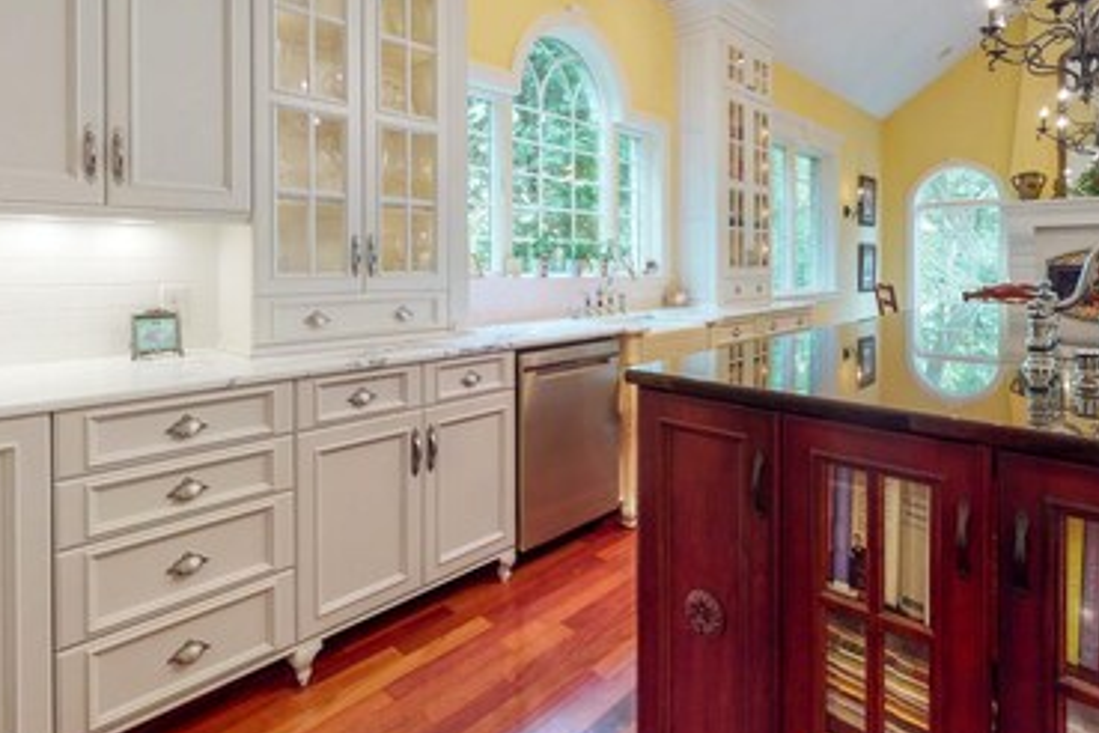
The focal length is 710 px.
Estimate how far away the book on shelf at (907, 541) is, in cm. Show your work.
Endpoints: (907, 479), (906, 617)
Actual size ≈ 21.5 cm
Size in the image = sqrt((907 - 906)^2 + (617 - 479)^2) = 138 px
Distance = focal length * actual size / size in the image = 710 * 21.5 / 138 = 110.6 cm
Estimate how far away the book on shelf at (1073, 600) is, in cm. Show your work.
Endpoints: (1075, 517), (1071, 664)
Actual size ≈ 19.9 cm
Size in the image = sqrt((1075 - 1071)^2 + (664 - 517)^2) = 147 px
Distance = focal length * actual size / size in the image = 710 * 19.9 / 147 = 96.1 cm
